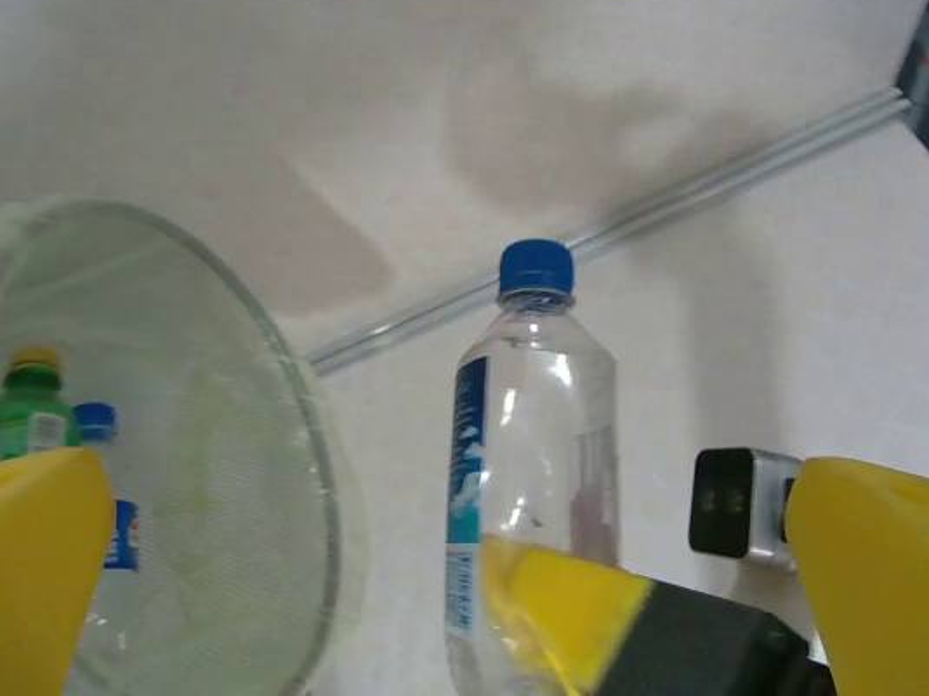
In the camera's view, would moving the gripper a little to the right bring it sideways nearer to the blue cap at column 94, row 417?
no
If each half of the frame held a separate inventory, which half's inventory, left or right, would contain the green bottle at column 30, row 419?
left
